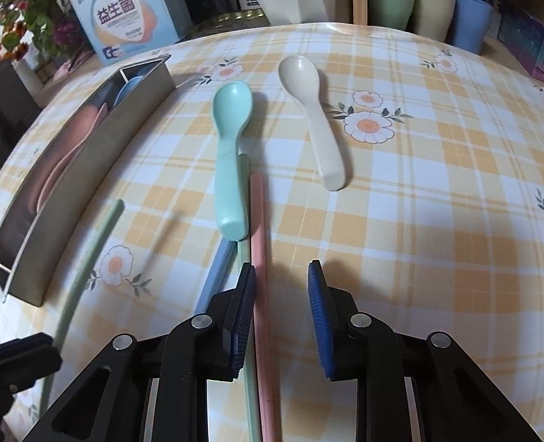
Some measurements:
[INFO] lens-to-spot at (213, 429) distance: 4 inches
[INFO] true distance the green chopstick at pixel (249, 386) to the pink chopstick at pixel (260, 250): 3 inches
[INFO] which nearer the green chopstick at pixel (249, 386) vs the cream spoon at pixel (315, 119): The green chopstick
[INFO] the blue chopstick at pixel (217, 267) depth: 6 inches
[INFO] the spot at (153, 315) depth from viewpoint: 5 inches
